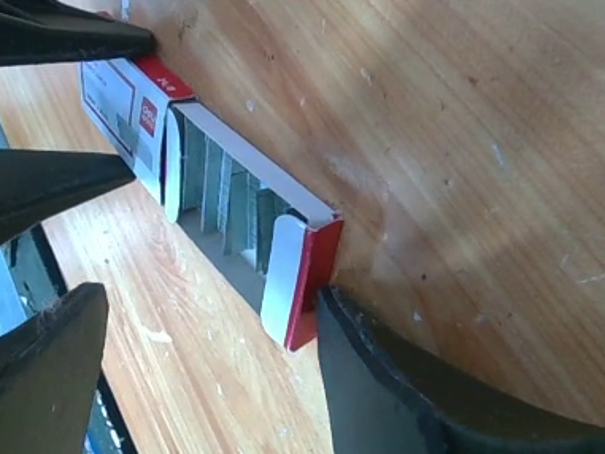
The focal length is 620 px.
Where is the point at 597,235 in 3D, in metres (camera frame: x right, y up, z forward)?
(0.043, -0.001, 0.095)

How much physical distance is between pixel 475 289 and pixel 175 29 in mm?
120

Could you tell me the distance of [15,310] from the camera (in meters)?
0.57

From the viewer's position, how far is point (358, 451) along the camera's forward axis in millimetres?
109

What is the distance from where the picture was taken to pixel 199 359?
9.19 inches

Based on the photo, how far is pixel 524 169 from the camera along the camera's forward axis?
10.2 centimetres

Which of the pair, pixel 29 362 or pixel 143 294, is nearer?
pixel 29 362

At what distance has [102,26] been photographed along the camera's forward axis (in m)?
0.18

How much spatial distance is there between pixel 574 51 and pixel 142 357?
0.814 feet

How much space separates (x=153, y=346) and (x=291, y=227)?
0.517ft

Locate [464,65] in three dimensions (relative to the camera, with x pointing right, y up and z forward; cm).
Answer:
(2.7, 2.7, 10.6)

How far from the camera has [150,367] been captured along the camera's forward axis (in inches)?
11.17

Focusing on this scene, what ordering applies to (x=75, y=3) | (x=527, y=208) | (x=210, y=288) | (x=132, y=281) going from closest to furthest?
(x=527, y=208) → (x=210, y=288) → (x=75, y=3) → (x=132, y=281)

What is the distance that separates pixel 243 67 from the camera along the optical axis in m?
0.16

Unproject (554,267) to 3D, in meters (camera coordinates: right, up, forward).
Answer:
(0.040, -0.006, 0.102)

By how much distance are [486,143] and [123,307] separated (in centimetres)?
23.0

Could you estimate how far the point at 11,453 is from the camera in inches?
3.32

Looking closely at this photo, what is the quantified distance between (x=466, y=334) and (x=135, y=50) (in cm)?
13.1

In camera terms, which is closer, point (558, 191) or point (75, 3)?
point (558, 191)

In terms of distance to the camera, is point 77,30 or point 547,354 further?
point 77,30

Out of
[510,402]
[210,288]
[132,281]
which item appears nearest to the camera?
[510,402]

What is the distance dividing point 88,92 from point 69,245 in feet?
0.51

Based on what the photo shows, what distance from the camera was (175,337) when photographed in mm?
247
